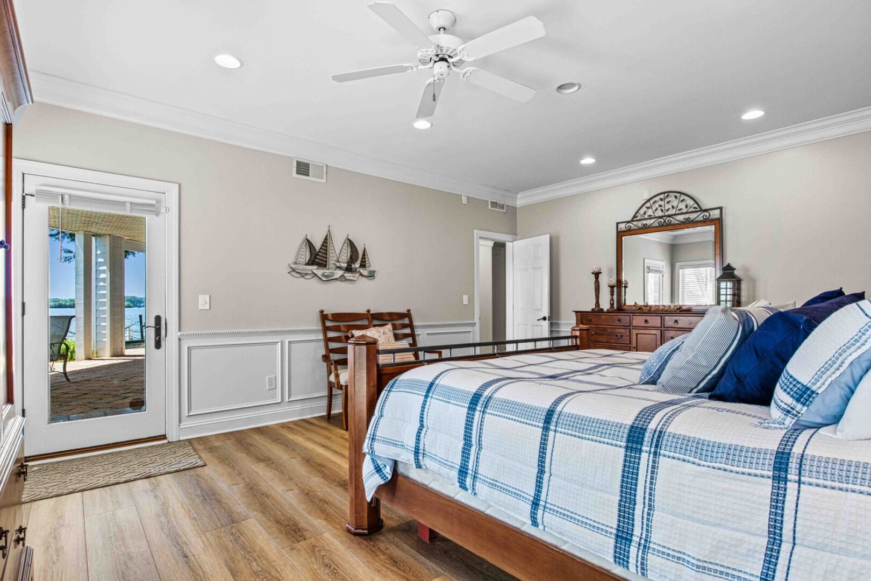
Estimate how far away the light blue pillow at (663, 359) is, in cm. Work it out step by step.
Opposite edges: (682, 334), (649, 384)
Real size ≈ 23.5 cm
Size in pixels = sqrt((682 - 649)^2 + (384 - 334)^2) = 60 px
Focal length ≈ 460 px
Distance from the camera = focal length * real size / size in pixels = 460 * 23.5 / 60 = 180.2 cm
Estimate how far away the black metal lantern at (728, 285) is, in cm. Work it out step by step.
Opposite edges: (729, 263), (729, 307)
Real size ≈ 38.9 cm
Size in pixels = 307 - 263 = 44 px
Distance from the camera = focal length * real size / size in pixels = 460 * 38.9 / 44 = 406.7 cm
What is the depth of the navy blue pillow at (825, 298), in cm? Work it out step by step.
Opposite edges: (800, 307), (844, 292)
Real size ≈ 19.6 cm
Size in pixels = sqrt((844 - 800)^2 + (307 - 292)^2) = 46 px
Distance from the camera = focal length * real size / size in pixels = 460 * 19.6 / 46 = 196.0 cm
